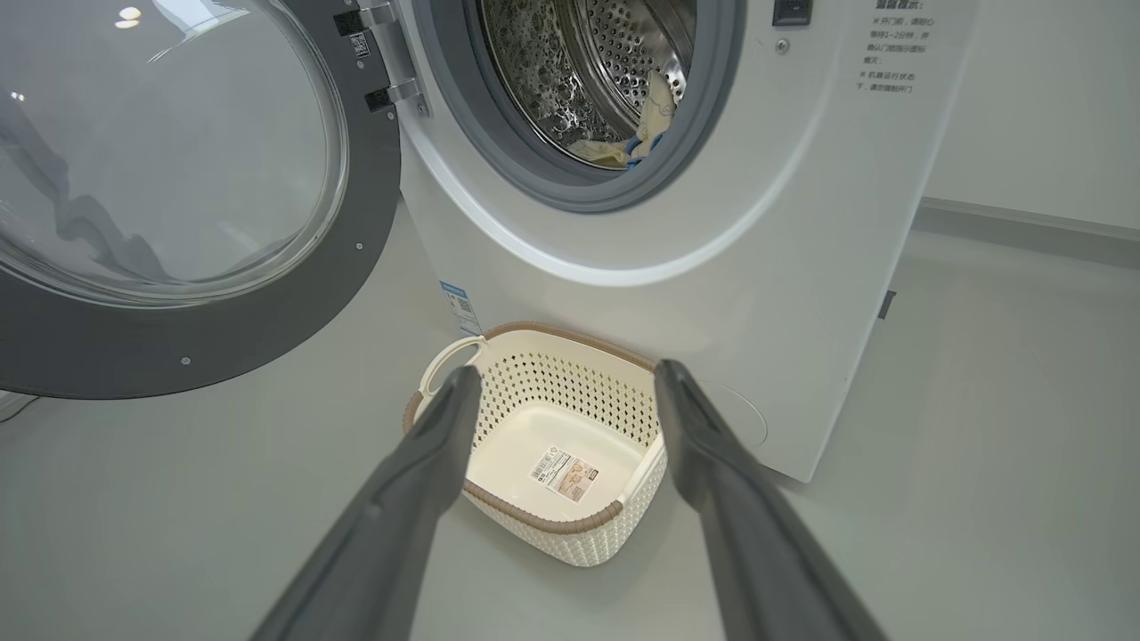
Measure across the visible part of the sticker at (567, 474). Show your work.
Physical span ≈ 7.2 cm
Endpoints: (542, 458), (588, 488)
Span in pixels = √((588 − 542)² + (488 − 458)²) = 55 px
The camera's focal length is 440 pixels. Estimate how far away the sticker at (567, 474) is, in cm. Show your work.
Depth = focal length × physical span ÷ span in pixels = 440 × 7.2 ÷ 55 = 57.6 cm
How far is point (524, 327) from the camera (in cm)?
58.6
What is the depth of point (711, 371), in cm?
45.5
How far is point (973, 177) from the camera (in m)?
0.72
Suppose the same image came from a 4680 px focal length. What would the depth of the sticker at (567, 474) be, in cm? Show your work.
Depth = focal length × physical span ÷ span in pixels = 4680 × 7.2 ÷ 55 = 612.7 cm
